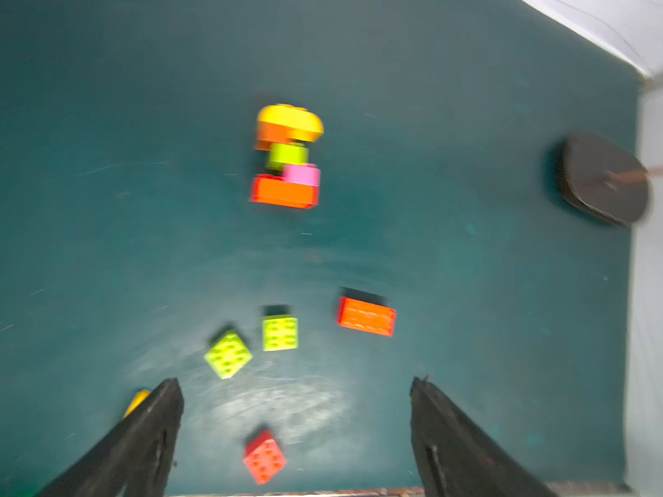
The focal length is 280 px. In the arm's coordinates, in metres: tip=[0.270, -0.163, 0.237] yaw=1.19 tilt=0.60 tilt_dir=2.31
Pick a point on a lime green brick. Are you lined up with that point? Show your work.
Lime green brick: pixel (229, 354)
Spot straight below the gripper: (240, 302)
Error right in the image: about -0.012 m
Error up in the image: about -0.047 m
Image right, in the arm's axes = (cos(yaw), sin(yaw)) = (cos(1.19), sin(1.19)) = (0.372, 0.928)
Image up, in the arm's axes = (-sin(yaw), cos(yaw)) = (-0.928, 0.372)
Move = error right * image right + error up * image up = -0.012 * (0.372, 0.928) + (-0.047) * (-0.928, 0.372) = (0.039, -0.029) m
New position = tip + move = (0.270, -0.163) + (0.039, -0.029) = (0.309, -0.192) m
Distance to move = sqrt(0.039^2 + (-0.029)^2) = 0.049 m
Lined up (within 0.02 m)? 0.049 >= 0.02, so no
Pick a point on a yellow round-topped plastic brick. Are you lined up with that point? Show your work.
Yellow round-topped plastic brick: pixel (295, 118)
Spot straight below the gripper: (240, 302)
Error right in the image: about 0.054 m
Error up in the image: about 0.188 m
Image right, in the arm's axes = (cos(yaw), sin(yaw)) = (cos(1.19), sin(1.19)) = (0.372, 0.928)
Image up, in the arm's axes = (-sin(yaw), cos(yaw)) = (-0.928, 0.372)
Move = error right * image right + error up * image up = 0.054 * (0.372, 0.928) + 0.188 * (-0.928, 0.372) = (-0.154, 0.120) m
New position = tip + move = (0.270, -0.163) + (-0.154, 0.120) = (0.116, -0.043) m
Distance to move = sqrt((-0.154)^2 + 0.120^2) = 0.195 m
Lined up (within 0.02 m)? 0.195 >= 0.02, so no
